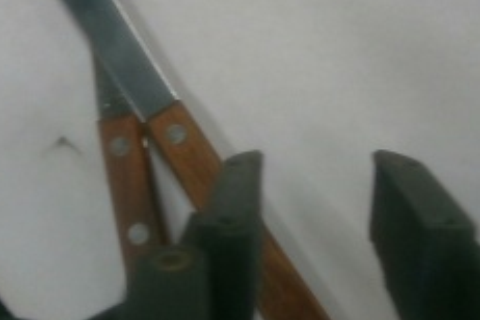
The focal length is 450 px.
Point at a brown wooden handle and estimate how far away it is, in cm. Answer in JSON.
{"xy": [136, 212], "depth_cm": 13.6}
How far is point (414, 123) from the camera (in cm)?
14.6
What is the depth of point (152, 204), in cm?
13.7
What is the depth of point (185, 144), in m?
0.138
